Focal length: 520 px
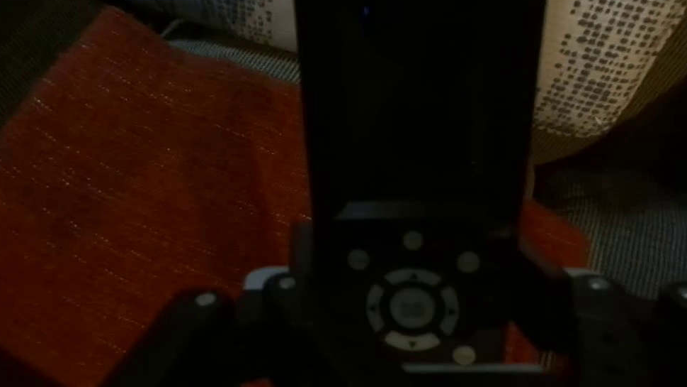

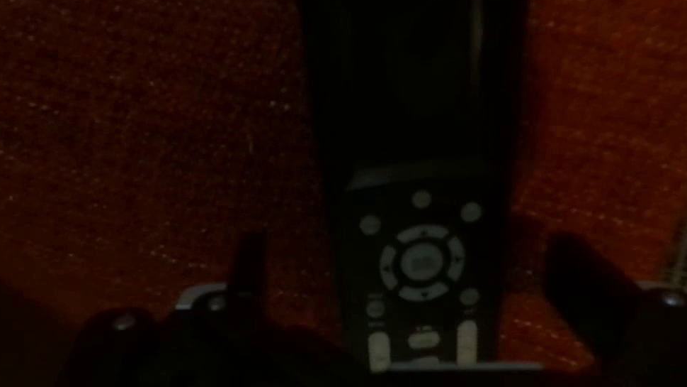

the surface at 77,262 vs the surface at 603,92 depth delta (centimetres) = 3.6
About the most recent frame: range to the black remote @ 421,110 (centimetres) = 13.1
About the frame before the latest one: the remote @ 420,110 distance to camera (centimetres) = 13.0
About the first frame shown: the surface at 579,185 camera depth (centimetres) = 66.2
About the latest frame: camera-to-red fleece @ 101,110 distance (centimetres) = 16.4
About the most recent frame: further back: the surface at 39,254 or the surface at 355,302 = surface at 39,254
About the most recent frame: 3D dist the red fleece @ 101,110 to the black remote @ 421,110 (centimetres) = 10.3
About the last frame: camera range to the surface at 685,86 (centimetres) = 15.9
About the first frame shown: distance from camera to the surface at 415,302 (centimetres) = 14.4
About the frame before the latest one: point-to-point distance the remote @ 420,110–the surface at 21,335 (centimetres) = 39.7
